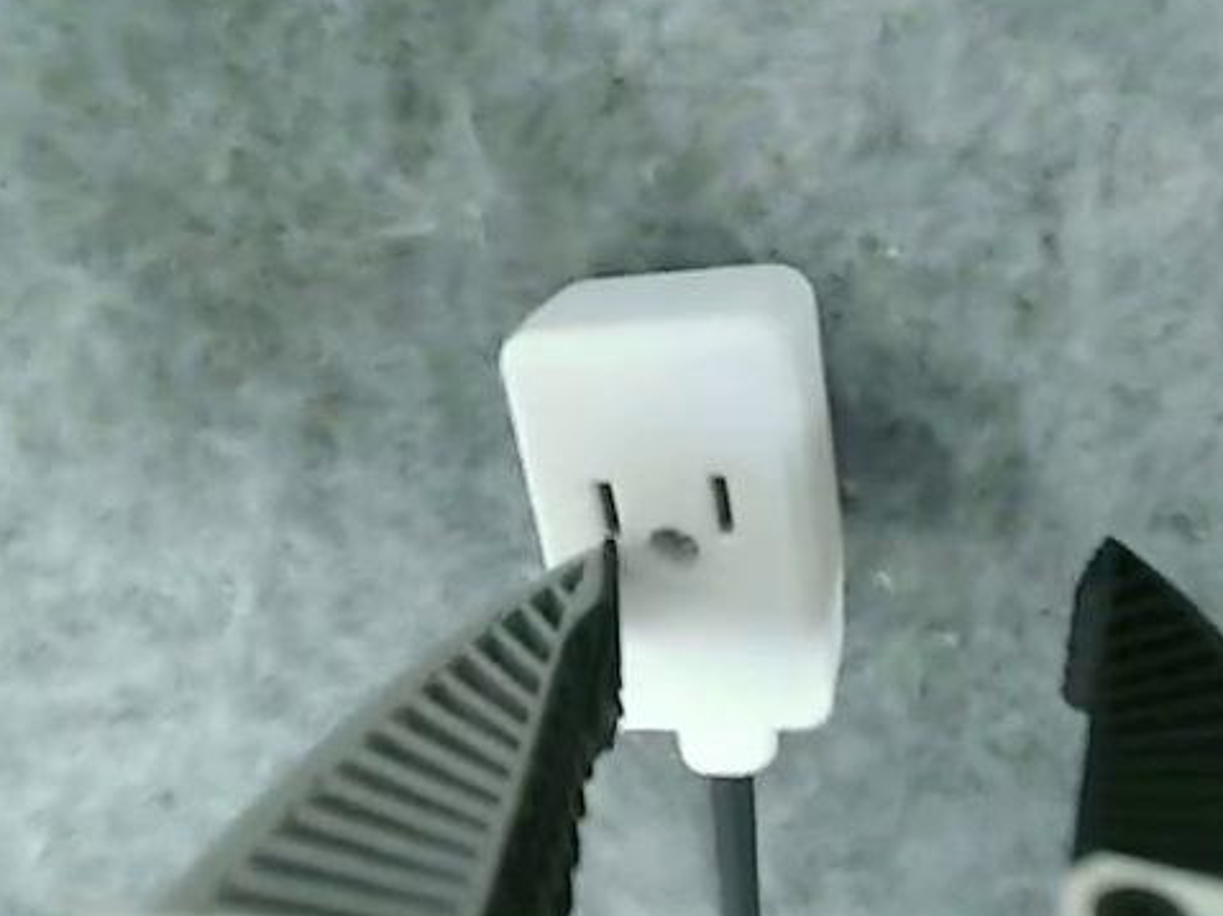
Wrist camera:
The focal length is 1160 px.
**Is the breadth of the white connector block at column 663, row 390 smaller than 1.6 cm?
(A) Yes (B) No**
(B) No

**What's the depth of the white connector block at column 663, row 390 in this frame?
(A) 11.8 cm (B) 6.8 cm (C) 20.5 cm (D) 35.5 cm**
(A) 11.8 cm

